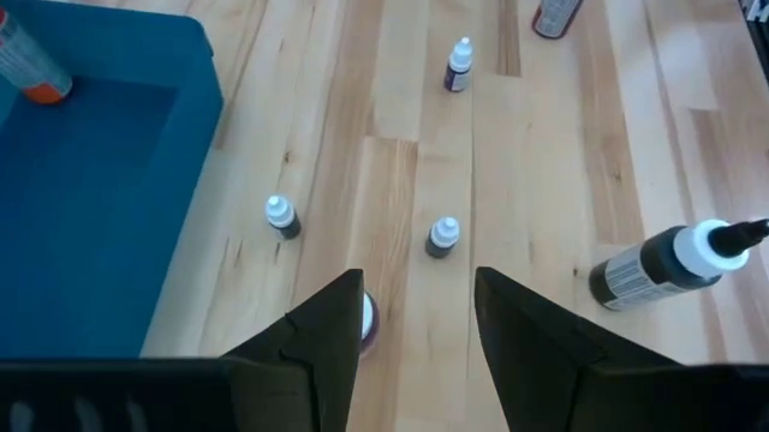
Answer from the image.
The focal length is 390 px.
In the photo, the white cap at pixel (699, 251) is found to the right of the gripper.
Along where the gripper points, the separation between its tips and the white cap at pixel (699, 251) is three inches.
